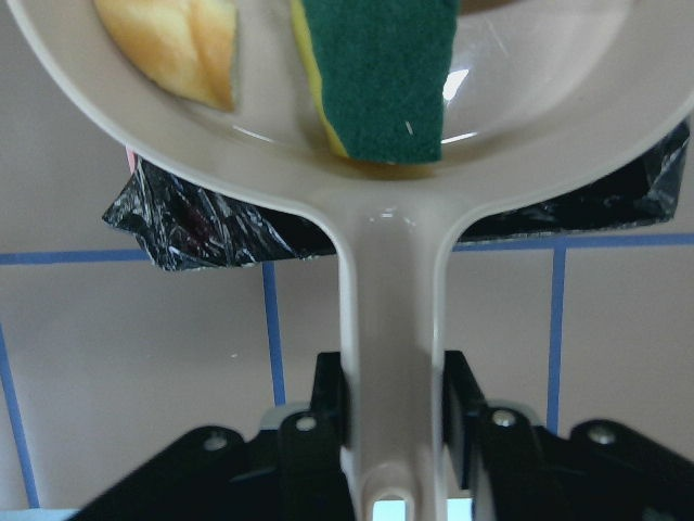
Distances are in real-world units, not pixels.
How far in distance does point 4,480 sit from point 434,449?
0.49 m

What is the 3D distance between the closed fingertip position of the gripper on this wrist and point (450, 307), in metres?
0.27

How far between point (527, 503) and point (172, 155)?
0.425 feet

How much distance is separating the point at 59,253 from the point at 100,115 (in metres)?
0.33

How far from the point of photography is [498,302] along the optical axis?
422 mm

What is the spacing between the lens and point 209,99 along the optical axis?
0.19m

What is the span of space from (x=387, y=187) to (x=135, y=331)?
338 millimetres

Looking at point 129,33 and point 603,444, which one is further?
point 129,33

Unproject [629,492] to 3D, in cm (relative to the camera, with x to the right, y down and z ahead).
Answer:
(5.1, 4.3, 9.4)

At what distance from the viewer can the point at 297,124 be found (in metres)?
0.20

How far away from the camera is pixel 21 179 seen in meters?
0.40

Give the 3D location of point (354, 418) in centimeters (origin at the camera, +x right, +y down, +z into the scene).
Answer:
(-0.1, 4.5, 14.4)

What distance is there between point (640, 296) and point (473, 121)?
29.7 cm

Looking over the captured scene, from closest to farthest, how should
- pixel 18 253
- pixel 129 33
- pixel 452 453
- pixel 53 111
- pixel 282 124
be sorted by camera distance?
pixel 452 453, pixel 129 33, pixel 282 124, pixel 53 111, pixel 18 253

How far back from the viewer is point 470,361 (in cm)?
43.3

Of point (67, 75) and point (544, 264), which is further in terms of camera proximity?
point (544, 264)

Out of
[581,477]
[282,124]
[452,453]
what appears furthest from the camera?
[282,124]

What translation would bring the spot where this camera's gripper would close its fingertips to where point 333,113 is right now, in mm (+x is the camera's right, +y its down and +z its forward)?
(-20, -93, 31)

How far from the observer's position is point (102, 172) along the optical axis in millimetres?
401

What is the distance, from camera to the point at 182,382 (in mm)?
440

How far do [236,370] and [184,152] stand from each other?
0.31 m

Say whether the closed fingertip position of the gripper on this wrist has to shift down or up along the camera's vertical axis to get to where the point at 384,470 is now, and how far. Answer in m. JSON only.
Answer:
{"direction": "down", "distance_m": 0.021}

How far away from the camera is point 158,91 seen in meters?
0.18

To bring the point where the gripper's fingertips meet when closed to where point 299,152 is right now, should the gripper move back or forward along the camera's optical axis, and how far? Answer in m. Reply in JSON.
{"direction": "forward", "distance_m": 0.039}

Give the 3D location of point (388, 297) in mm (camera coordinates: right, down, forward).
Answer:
(10, 11, 149)

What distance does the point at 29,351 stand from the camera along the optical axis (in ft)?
1.43

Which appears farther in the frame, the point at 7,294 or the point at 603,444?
the point at 7,294
